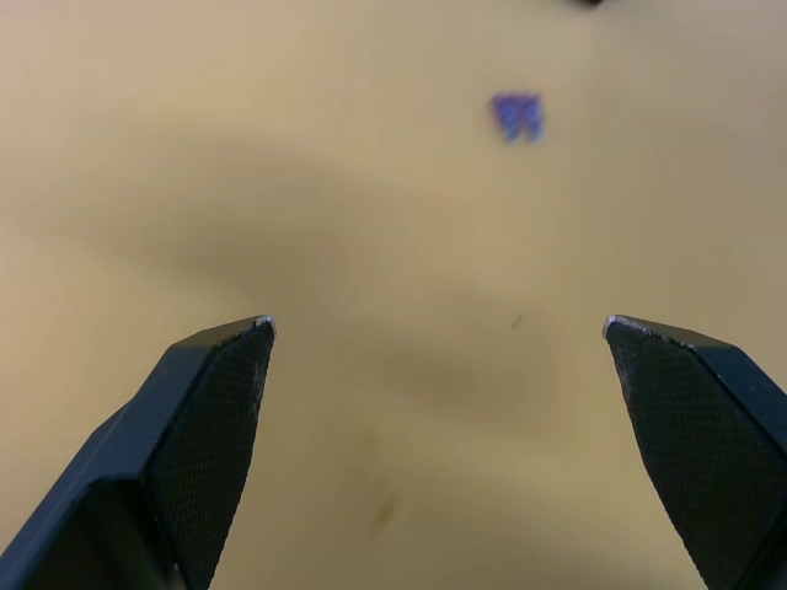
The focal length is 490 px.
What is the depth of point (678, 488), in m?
0.077
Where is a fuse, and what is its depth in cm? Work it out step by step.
Location: (519, 116)
Edge pixels: (494, 118), (544, 118)
Size in the image = 544 - 494 = 50 px
Actual size ≈ 2.0 cm
Depth = focal length × actual size / size in the image = 490 × 2.0 / 50 = 19.6 cm
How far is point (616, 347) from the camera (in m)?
0.100
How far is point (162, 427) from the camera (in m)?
0.061
